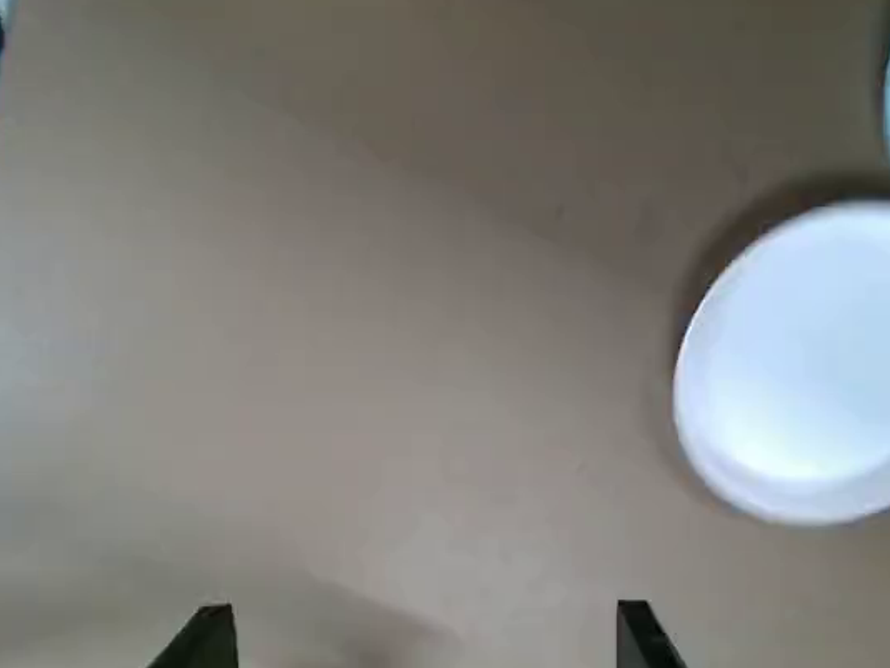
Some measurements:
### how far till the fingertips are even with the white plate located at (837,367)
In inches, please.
Around 8.9 in forward.

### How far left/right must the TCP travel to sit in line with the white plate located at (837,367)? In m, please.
Around 0.224 m to the right.

